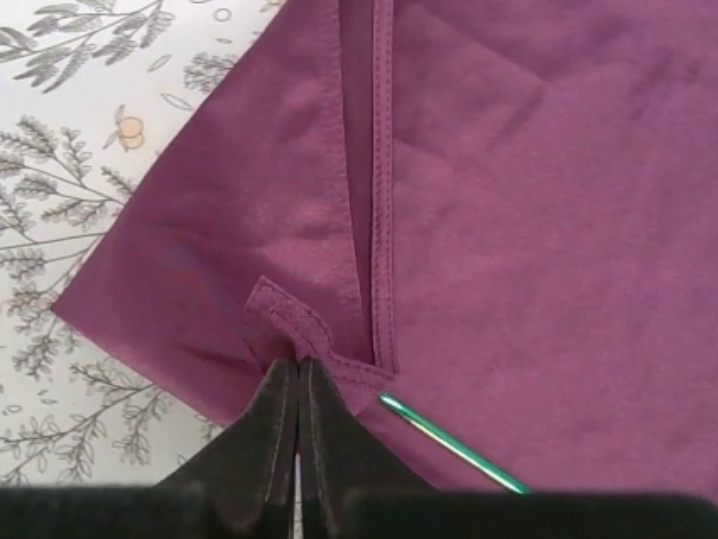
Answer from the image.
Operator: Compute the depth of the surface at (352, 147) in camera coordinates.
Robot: About 10 inches
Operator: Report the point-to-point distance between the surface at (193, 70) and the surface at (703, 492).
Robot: About 10 inches
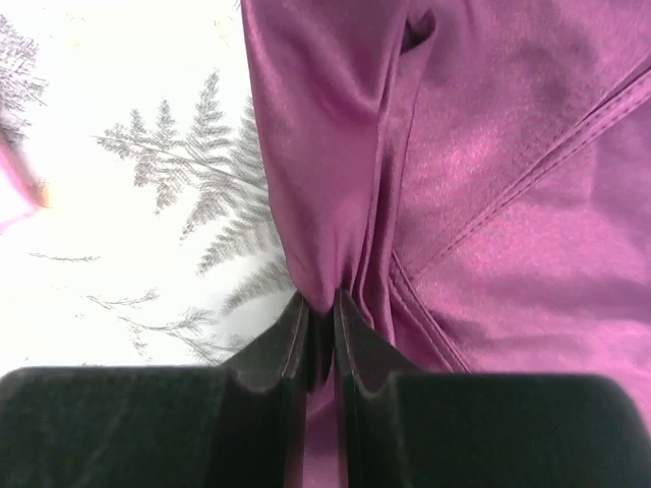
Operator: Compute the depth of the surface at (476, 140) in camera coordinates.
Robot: About 6 inches
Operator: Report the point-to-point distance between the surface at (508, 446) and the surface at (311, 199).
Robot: About 4 inches
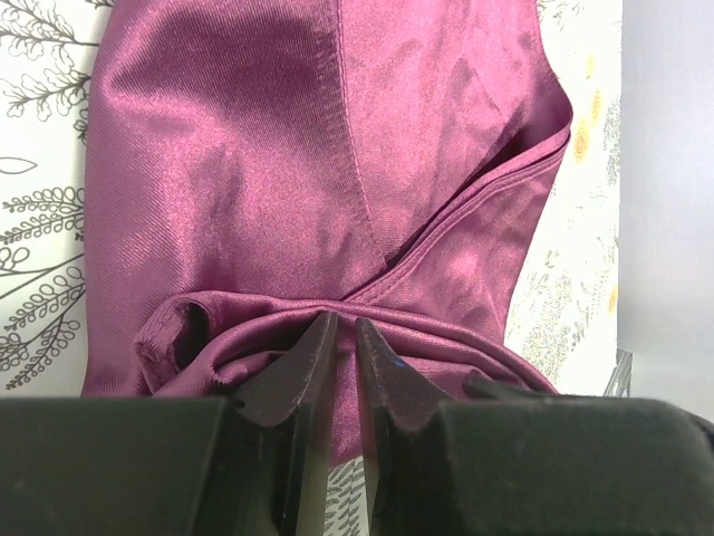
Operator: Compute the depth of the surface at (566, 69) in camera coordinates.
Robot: About 11 inches
